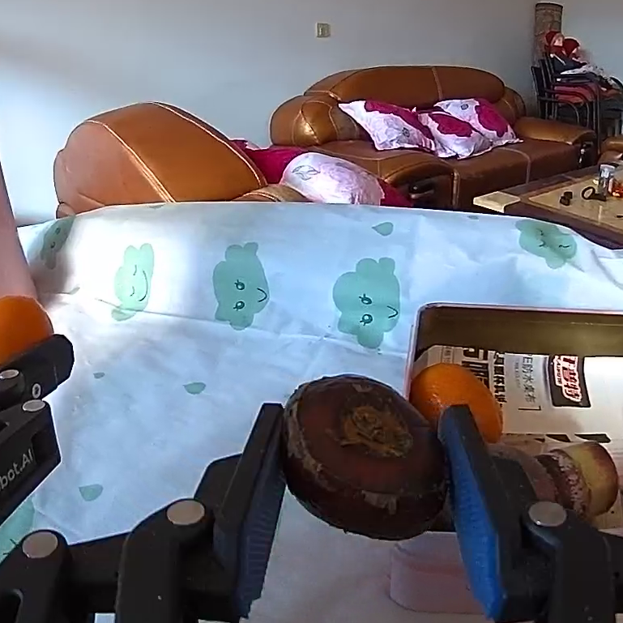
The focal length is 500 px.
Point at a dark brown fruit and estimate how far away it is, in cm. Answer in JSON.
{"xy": [366, 466], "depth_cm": 9.6}
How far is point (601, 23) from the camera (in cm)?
361.2
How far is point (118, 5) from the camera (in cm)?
187.3
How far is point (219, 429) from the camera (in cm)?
24.4
